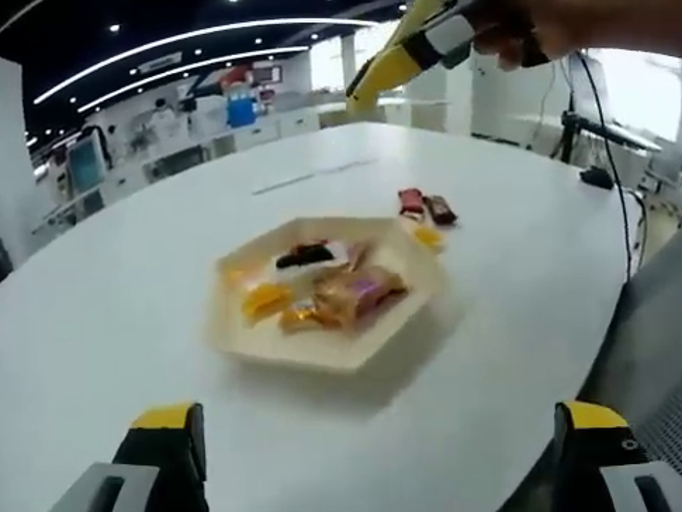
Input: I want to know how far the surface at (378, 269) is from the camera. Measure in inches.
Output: 10.0
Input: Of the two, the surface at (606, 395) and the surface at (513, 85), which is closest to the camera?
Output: surface at (606, 395)
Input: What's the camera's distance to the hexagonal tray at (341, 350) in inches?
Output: 8.2
